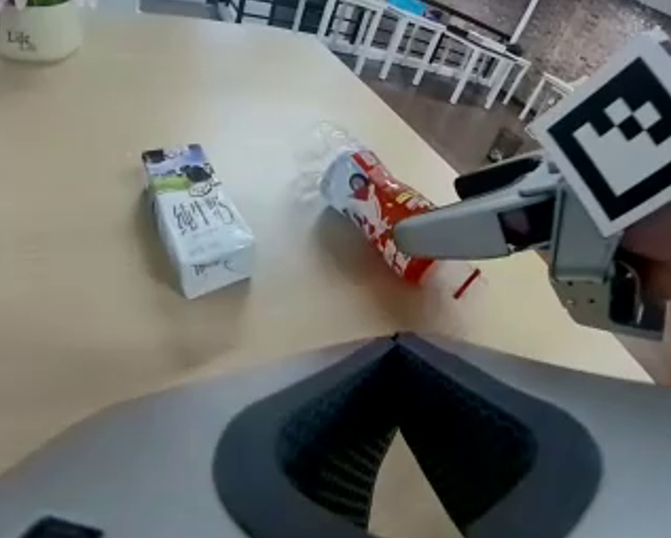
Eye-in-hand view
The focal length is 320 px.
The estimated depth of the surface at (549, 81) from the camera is 311.4 cm.
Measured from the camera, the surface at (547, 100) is 357.8 cm away.
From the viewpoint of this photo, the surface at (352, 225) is 29.8 cm away.
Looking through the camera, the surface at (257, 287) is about 23.5 cm away.
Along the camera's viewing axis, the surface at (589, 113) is 9.0 cm out.
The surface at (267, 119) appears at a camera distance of 37.5 cm.
